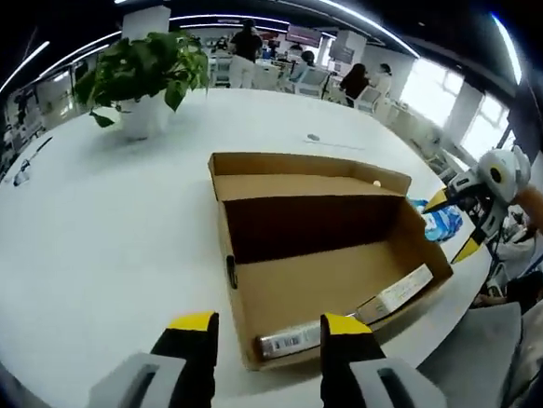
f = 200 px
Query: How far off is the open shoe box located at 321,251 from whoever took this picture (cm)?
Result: 27.1
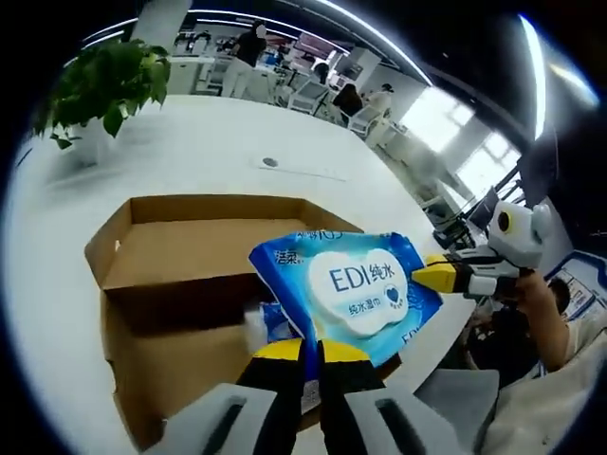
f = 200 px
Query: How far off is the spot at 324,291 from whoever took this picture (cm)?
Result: 12.5
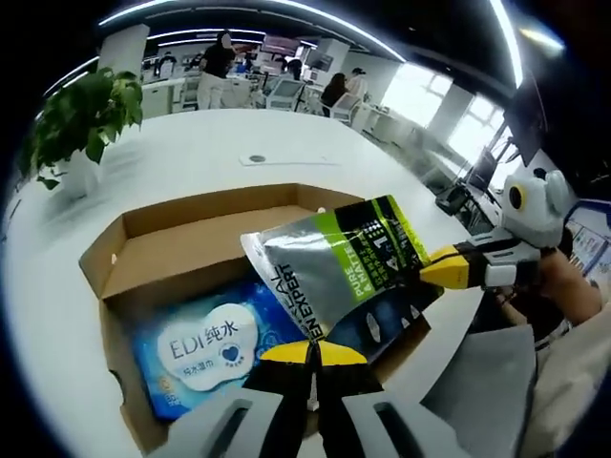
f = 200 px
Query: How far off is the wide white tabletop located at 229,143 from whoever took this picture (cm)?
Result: 48.0
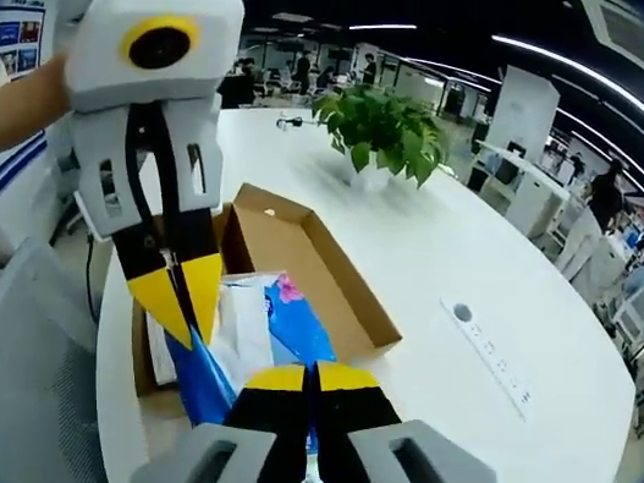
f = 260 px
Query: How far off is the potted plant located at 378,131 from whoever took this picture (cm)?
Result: 56.8
